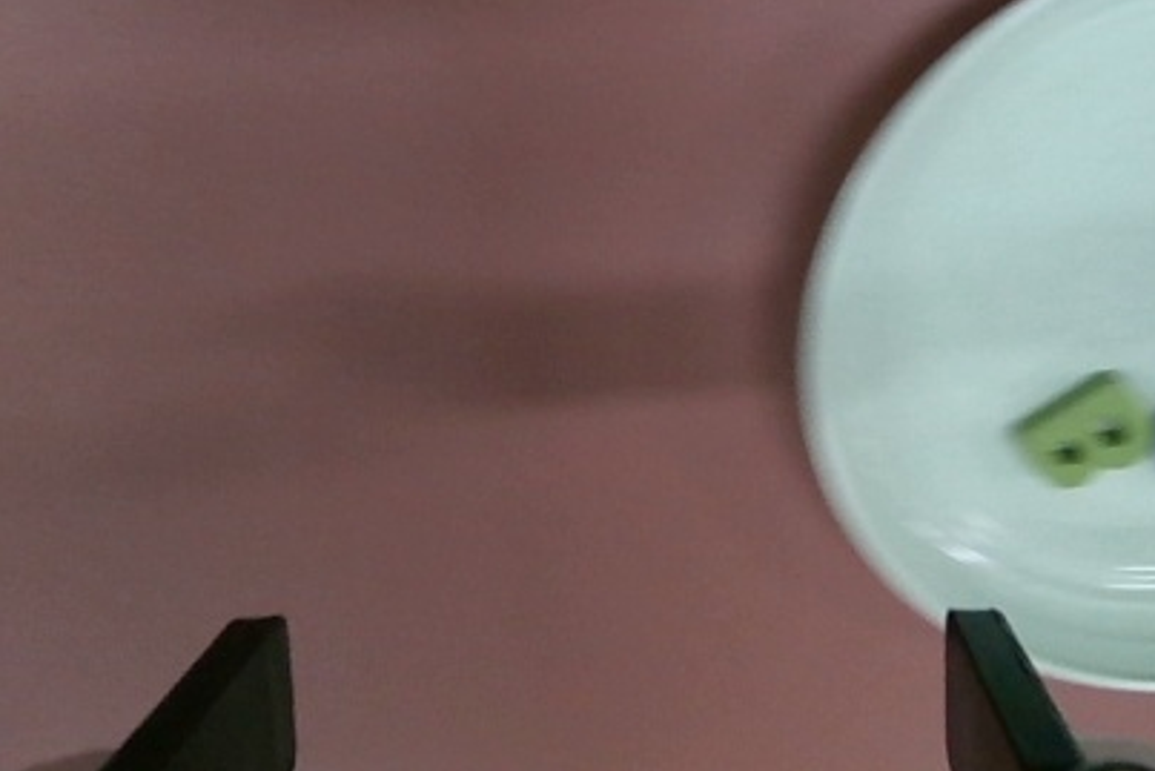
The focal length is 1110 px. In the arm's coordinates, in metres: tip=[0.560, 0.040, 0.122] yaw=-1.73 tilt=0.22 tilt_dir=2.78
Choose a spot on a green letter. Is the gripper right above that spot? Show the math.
Green letter: pixel (1087, 431)
Spot straight below the gripper: (665, 304)
Gap right in the image ≈ 0.107 m
Gap up in the image ≈ -0.031 m
Image right, in the arm's axes = (cos(yaw), sin(yaw)) = (cos(-1.73), sin(-1.73)) = (-0.159, -0.987)
Image up, in the arm's axes = (-sin(yaw), cos(yaw)) = (0.987, -0.159)
Move = gap right × image right + gap up × image up = 0.107 × (-0.159, -0.987) + (-0.031) × (0.987, -0.159) = (-0.048, -0.101) m
New position = tip + move = (0.560, 0.040) + (-0.048, -0.101) = (0.512, -0.061) m
Length of the move = √((-0.048)² + (-0.101)²) = 0.112 m
Lined up (within 0.02 m)? 0.112 ≥ 0.02, so no
